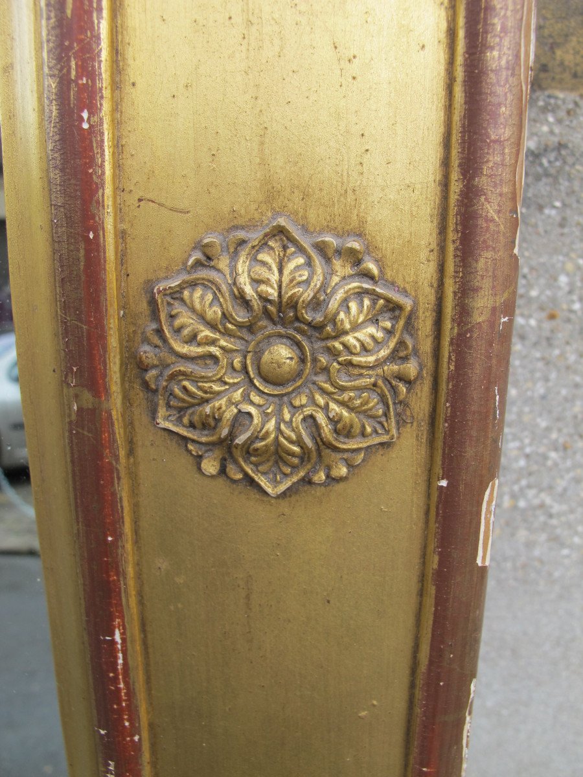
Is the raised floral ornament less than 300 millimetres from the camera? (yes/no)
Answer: yes
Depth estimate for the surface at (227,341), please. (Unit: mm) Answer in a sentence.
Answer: The estimated depth of the surface at (227,341) from the camera is 174 millimetres.
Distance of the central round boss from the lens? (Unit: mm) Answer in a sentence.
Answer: Seen from the camera, the central round boss lies at a depth of 173 millimetres.
